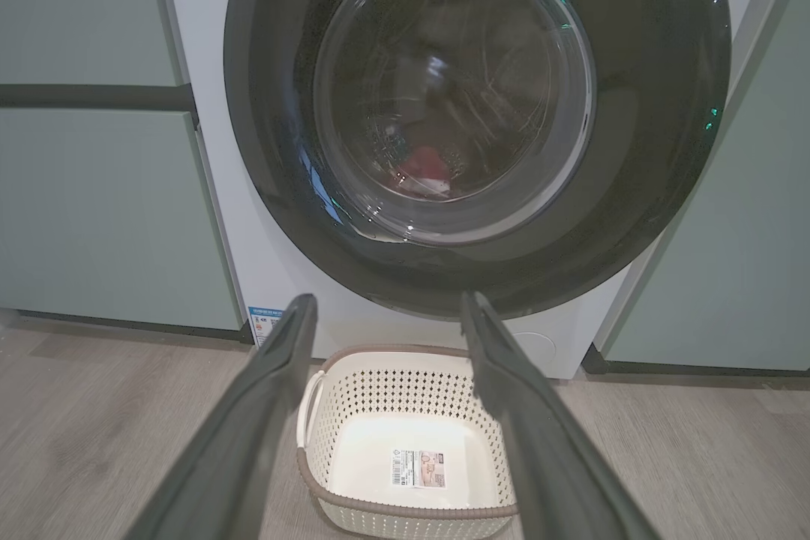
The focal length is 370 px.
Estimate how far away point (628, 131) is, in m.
0.394
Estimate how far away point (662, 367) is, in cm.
67.0
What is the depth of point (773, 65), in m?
0.373
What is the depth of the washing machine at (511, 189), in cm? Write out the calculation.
Actual span ≈ 56.5 cm
Opposite edges: (214, 189), (691, 189)
Span in the image = 691 - 214 = 477 px
Depth = focal length × actual span / span in the image = 370 × 56.5 / 477 = 43.8 cm
